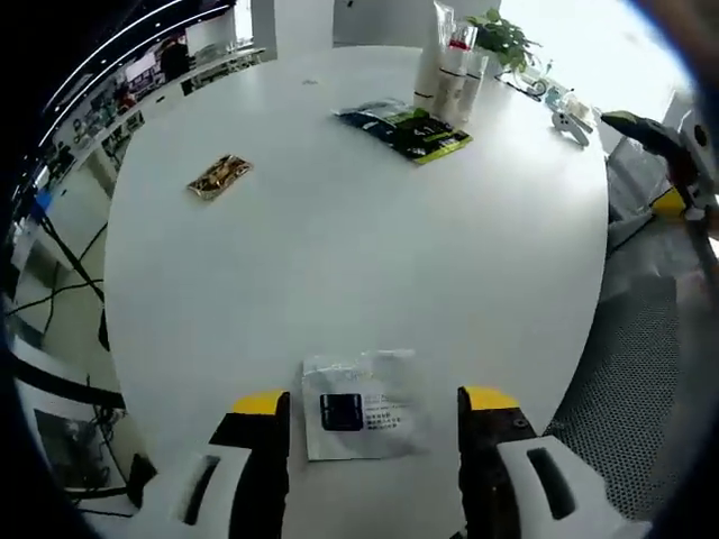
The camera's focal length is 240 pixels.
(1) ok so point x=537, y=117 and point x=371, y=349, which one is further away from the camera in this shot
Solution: Point x=537, y=117 is further away.
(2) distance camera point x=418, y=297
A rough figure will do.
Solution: 15 centimetres from the camera.
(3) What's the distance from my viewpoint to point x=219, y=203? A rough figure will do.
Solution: Maybe 17 centimetres.
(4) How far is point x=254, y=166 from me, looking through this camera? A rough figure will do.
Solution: 20 centimetres from the camera.
